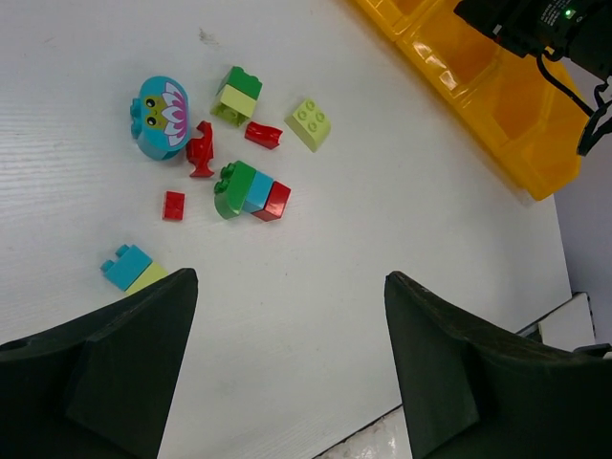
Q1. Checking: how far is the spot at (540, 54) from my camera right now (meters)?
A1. Close to 0.409 m.

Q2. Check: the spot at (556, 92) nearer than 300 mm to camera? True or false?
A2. false

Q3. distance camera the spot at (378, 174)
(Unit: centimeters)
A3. I'd estimate 46.1 cm.

